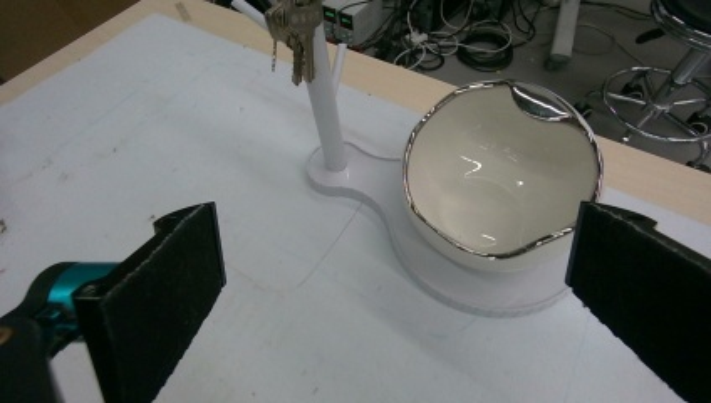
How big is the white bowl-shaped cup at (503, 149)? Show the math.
Physical size ≈ 12.9 cm
Endpoints: (503, 81), (503, 271)
Size in pixels = 271 - 81 = 190 px
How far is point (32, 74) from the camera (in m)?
0.525
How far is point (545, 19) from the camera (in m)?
1.565
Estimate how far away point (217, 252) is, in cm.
8.8
